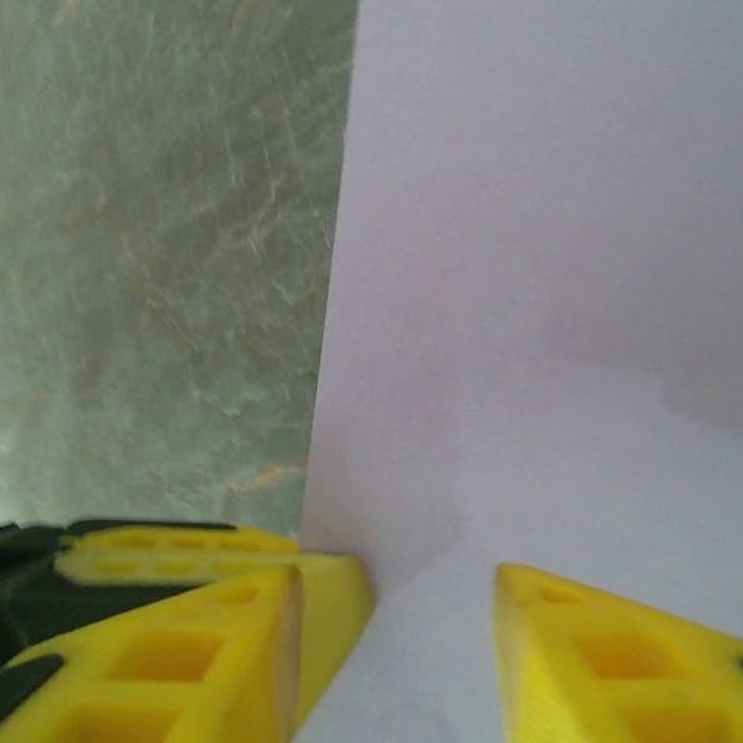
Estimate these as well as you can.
How far away is the paper at (602, 197) from the hand's fingertips (cm)? -> about 9.3cm
